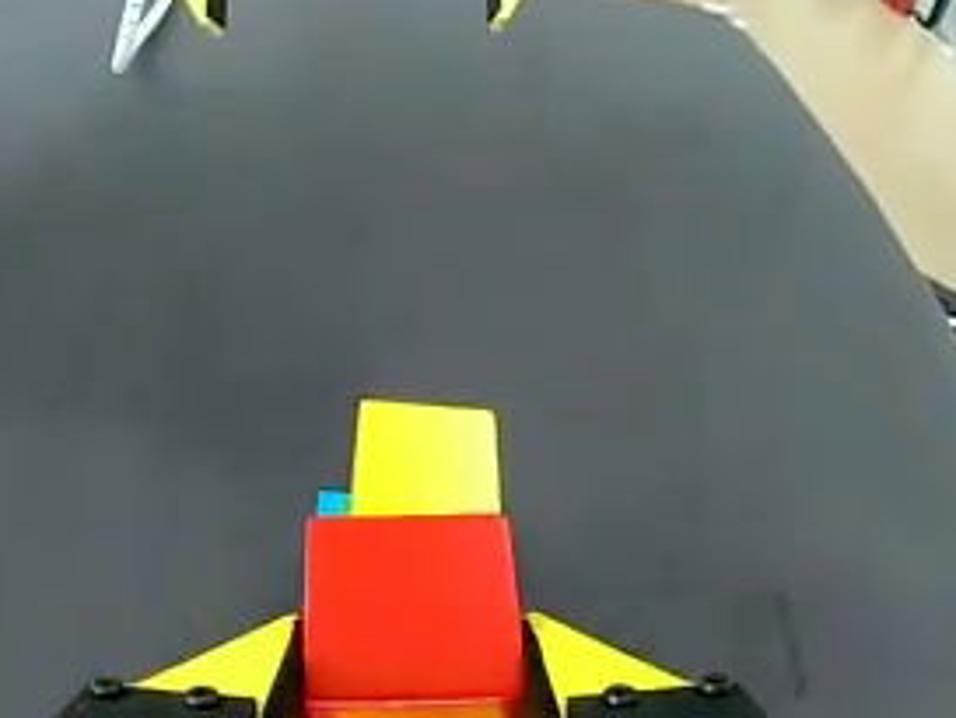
Edge to edge, the red cube @ x=411, y=593 spans three centimetres.
